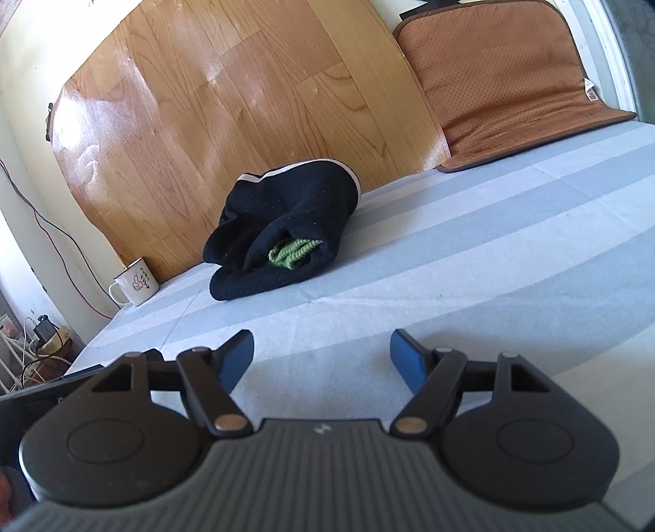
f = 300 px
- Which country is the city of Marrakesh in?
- Marrakesh is in Morocco.
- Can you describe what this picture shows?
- A two-fingered gripper faces a cloth-covered surface holding a crumpled dark fabric item with a bit of green knit, a white mug and a brown mat, with a wood-patterned panel behind them.
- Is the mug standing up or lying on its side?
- Standing upright
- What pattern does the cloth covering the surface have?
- Wide grey and white stripes
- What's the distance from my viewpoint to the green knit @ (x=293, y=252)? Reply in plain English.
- Roughly 28.5 cm from the viewpoint.
